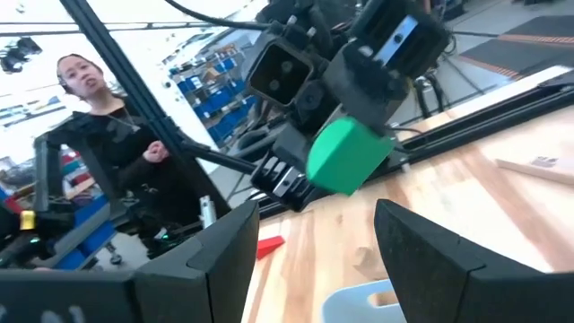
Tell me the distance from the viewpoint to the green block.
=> Depth: 155 mm.
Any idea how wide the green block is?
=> Roughly 41 mm.
